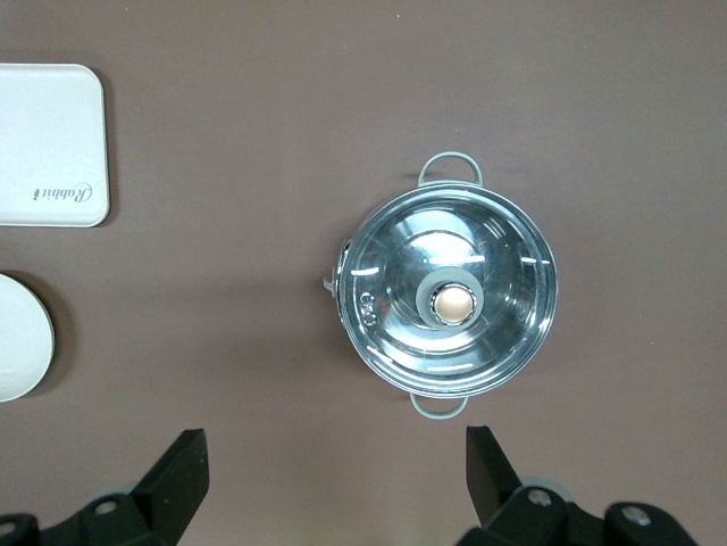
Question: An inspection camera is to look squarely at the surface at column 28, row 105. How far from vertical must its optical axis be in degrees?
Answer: 0

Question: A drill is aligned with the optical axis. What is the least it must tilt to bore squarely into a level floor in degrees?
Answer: 8

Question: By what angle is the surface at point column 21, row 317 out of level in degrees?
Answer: 1

